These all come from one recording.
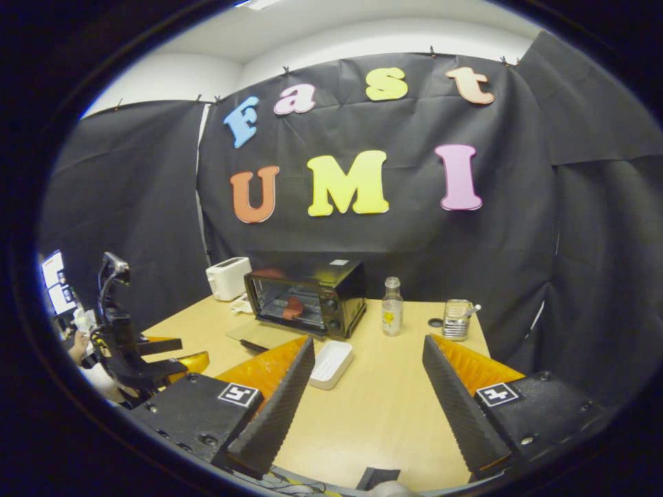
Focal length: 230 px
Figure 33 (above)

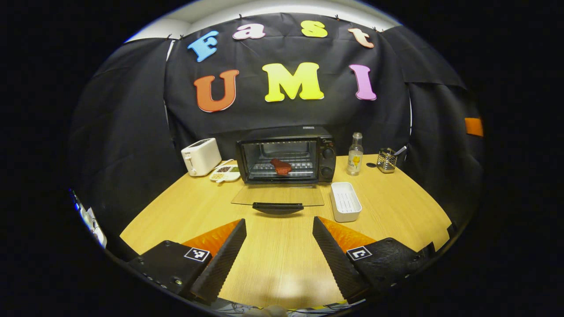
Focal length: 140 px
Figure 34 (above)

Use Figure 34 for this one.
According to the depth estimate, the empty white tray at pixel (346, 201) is 36.7 cm from the camera.
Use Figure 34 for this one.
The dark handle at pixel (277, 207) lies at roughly 33.8 cm from the camera.
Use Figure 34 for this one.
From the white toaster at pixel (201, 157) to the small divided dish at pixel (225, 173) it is 14.6 cm.
